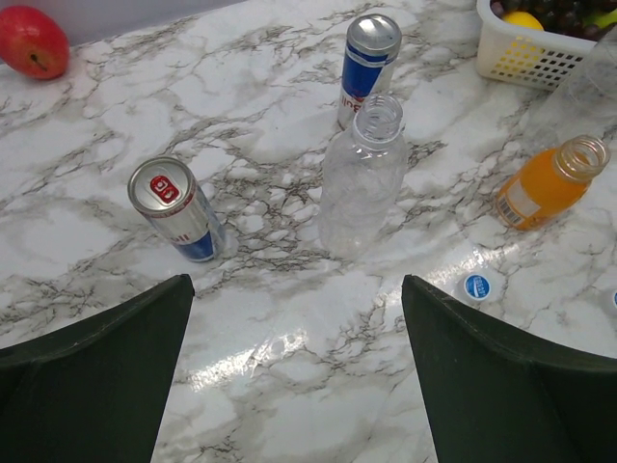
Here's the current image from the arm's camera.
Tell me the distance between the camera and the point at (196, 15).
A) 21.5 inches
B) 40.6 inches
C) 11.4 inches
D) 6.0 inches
A
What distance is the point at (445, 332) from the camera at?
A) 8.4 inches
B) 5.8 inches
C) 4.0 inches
C
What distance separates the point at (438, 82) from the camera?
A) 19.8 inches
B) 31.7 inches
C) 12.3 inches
A
